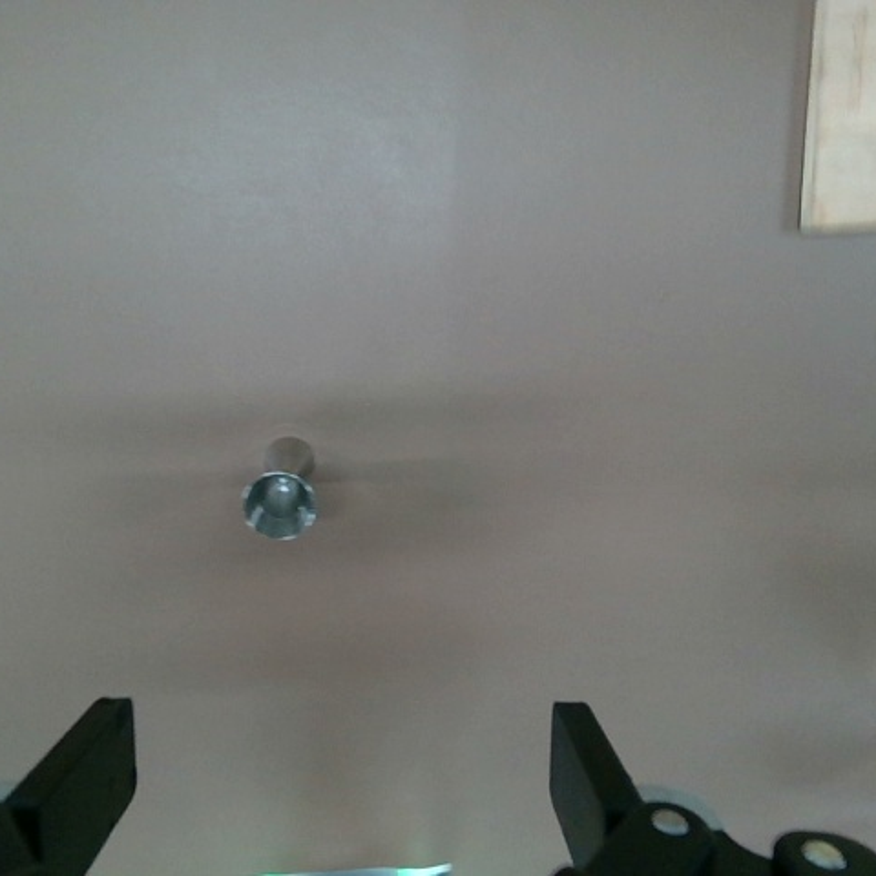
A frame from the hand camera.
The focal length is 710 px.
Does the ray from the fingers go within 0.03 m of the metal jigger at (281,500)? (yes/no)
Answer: No
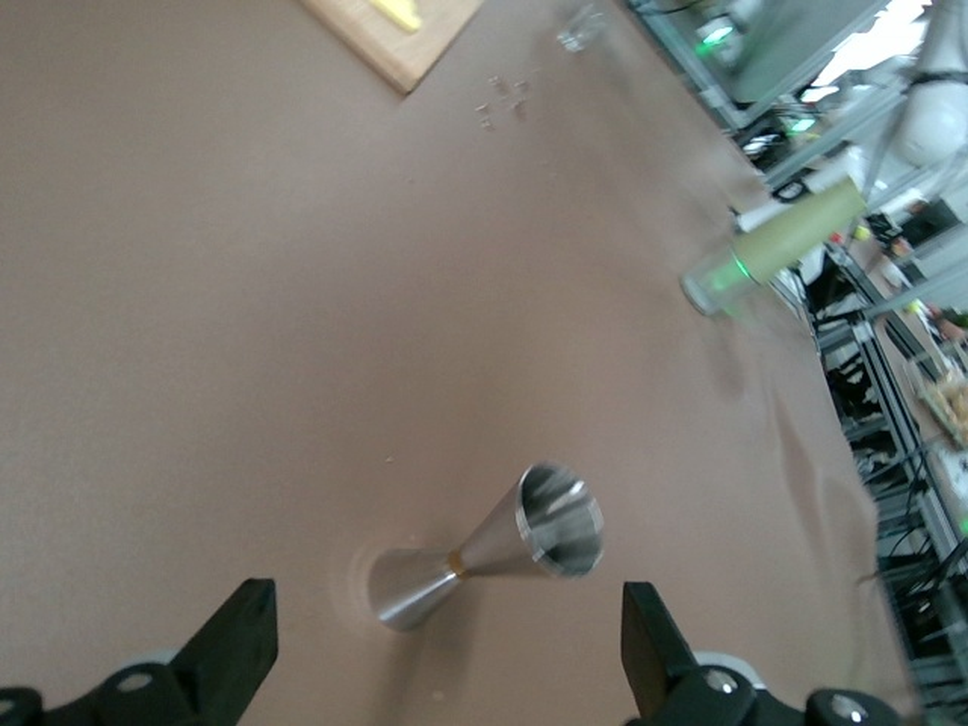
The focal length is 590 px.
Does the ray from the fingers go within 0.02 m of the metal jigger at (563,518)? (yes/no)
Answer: No
